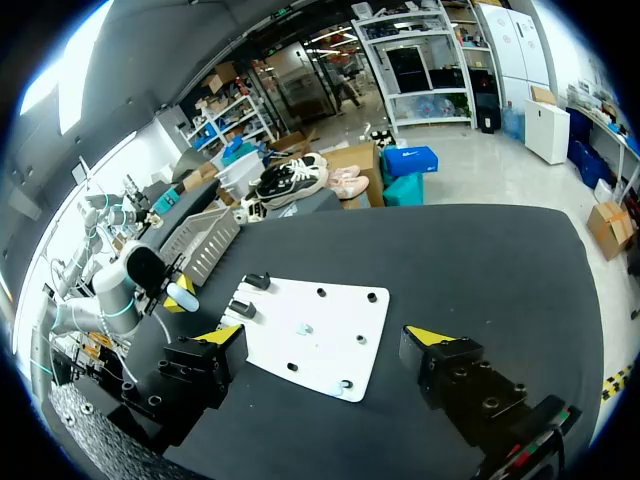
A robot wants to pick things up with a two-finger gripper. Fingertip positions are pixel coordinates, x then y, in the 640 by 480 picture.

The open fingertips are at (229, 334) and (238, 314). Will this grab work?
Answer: No

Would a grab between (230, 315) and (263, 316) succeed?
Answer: Yes

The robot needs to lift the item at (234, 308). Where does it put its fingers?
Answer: [[246, 294], [246, 329]]

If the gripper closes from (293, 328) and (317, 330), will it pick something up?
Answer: No

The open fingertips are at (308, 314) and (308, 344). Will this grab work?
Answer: Yes

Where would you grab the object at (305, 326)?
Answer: [[303, 342], [306, 317]]

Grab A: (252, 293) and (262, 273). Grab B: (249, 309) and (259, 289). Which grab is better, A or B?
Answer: A

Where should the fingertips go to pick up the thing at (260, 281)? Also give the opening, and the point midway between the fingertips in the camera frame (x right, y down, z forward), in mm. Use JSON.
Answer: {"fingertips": [[252, 294], [263, 273]], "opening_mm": 49, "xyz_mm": [-127, 62, 385]}

